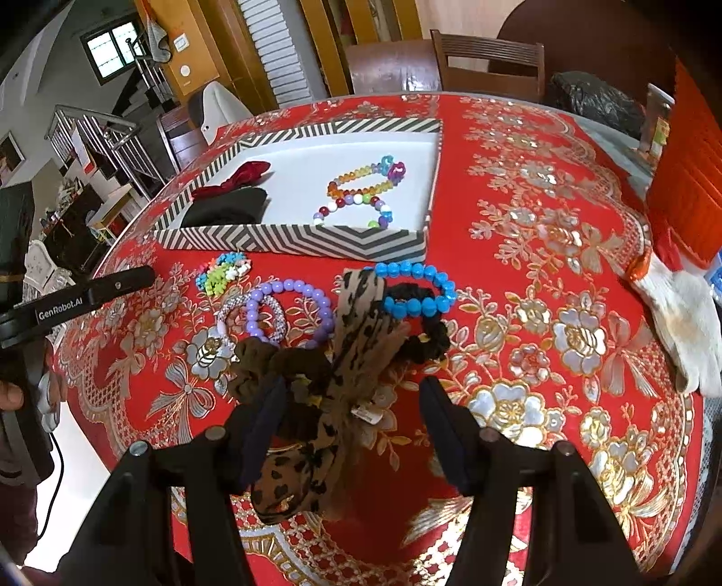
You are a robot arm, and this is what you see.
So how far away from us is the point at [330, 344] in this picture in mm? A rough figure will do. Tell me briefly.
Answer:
181 millimeters, roughly.
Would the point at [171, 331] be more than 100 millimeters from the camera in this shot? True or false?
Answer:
true
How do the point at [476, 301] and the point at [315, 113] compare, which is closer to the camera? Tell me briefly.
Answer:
The point at [476, 301], by the look of it.
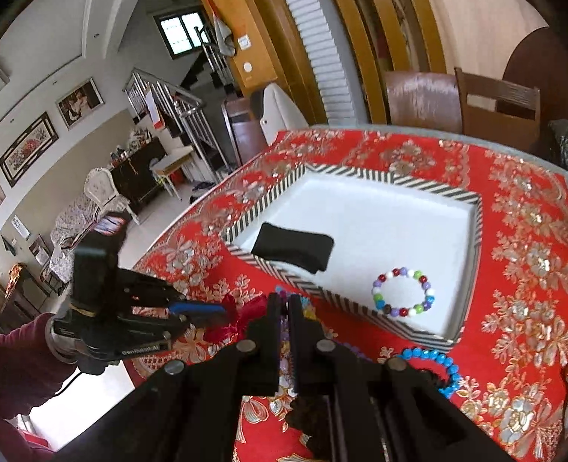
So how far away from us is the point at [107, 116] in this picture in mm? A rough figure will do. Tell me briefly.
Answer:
2832 millimeters, roughly.
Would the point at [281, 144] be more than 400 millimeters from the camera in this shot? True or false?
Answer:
true
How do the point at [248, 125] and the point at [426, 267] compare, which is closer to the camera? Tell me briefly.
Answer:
The point at [426, 267], by the look of it.
